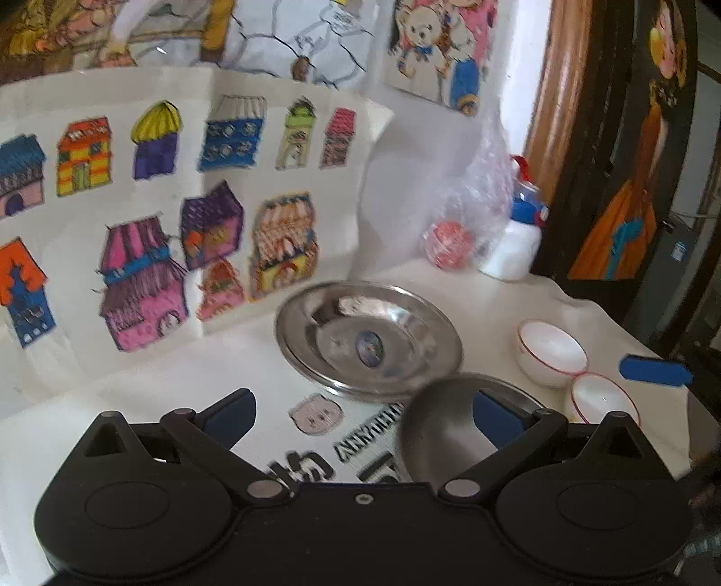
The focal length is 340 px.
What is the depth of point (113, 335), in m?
0.22
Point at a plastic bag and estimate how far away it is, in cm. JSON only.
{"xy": [472, 218], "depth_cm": 45.7}
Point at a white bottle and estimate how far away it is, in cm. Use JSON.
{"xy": [509, 261], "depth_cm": 49.0}
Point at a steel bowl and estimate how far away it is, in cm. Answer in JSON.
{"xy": [371, 342], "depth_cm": 31.7}
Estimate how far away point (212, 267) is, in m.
0.27
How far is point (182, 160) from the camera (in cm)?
20.1
